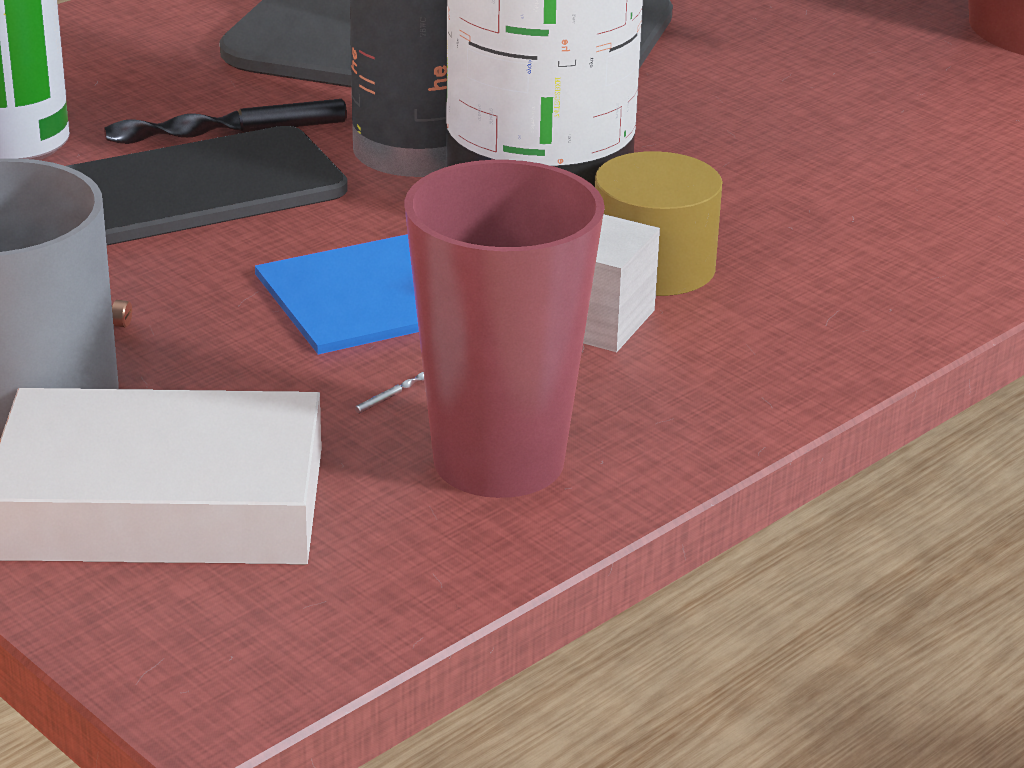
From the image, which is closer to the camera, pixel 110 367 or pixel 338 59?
pixel 110 367

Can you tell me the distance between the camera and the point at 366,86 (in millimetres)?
1047

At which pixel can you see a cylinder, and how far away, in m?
[670,208], 0.943 m

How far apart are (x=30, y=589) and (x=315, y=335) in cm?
19.4

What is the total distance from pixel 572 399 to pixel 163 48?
45.7cm

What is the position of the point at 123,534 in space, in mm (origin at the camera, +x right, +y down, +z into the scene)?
(-139, 54, 784)

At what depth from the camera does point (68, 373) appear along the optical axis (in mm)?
848

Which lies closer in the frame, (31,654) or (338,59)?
(31,654)

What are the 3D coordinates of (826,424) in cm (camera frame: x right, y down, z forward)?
(12.6, 1.6, 88.0)

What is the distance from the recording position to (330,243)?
1001 mm

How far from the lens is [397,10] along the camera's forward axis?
101.6cm

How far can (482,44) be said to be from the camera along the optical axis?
0.963 meters

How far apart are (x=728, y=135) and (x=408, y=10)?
18.9 cm

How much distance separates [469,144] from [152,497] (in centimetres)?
28.4

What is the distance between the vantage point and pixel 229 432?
0.815 metres

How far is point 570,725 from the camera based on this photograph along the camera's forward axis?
6.740 feet

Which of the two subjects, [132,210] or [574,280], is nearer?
[574,280]

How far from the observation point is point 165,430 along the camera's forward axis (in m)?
0.816
